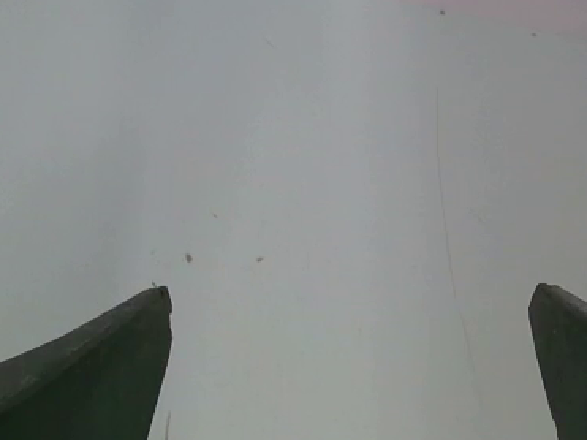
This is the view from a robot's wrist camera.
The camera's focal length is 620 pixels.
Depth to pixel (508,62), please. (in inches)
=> approximately 21.4 inches
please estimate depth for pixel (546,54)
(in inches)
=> approximately 21.9 inches
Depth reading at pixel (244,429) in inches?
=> approximately 14.9 inches
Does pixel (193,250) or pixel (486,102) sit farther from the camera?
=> pixel (486,102)
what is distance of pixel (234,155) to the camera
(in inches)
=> approximately 17.9 inches
